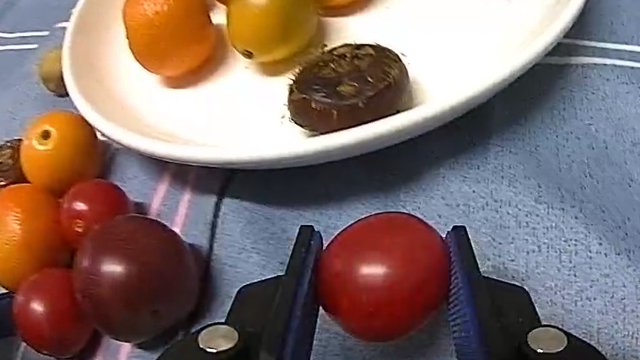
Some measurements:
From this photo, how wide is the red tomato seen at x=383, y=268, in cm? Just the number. 3
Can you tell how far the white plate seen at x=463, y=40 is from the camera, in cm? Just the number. 21
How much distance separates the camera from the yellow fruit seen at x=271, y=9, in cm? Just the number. 19
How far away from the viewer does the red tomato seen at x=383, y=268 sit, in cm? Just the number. 10
